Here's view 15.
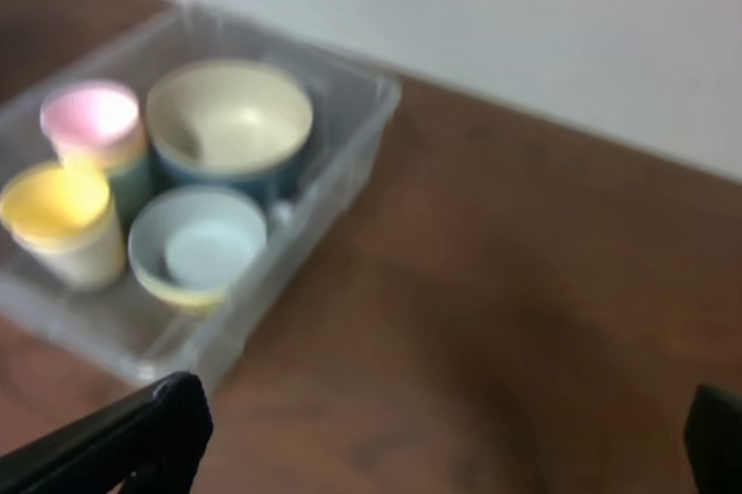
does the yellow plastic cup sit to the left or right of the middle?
Left

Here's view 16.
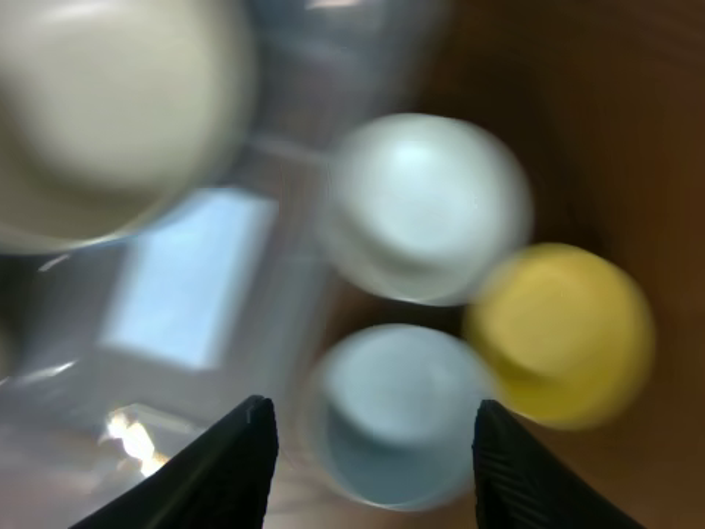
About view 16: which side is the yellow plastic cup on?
Right

